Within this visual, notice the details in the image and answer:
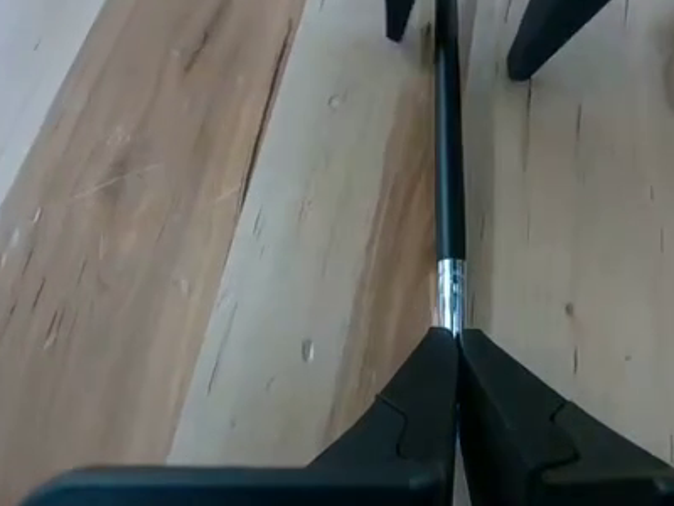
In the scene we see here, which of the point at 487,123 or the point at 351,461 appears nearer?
the point at 351,461

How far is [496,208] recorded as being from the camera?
10.5cm

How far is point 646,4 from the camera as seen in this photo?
127mm

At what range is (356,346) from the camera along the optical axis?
0.311ft

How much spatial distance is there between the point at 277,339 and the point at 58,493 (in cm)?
5.8

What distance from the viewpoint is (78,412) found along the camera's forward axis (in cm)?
8.9

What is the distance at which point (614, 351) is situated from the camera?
97 millimetres

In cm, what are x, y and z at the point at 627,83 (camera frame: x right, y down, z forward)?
(6.7, -3.9, 11.8)

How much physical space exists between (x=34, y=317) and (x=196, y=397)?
1.11 inches

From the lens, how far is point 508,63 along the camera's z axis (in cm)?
11.5

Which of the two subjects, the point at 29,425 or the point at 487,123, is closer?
the point at 29,425

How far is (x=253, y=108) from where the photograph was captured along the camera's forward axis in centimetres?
10.8

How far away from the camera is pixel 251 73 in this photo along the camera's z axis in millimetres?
111

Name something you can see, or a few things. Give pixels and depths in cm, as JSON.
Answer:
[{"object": "slim dark makeup brush", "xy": [445, 159], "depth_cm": 10.5}]

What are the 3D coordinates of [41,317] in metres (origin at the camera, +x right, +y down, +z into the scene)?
(-0.046, 0.010, 0.093)

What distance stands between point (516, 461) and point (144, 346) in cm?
6.1

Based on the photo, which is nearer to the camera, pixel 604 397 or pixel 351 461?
pixel 351 461
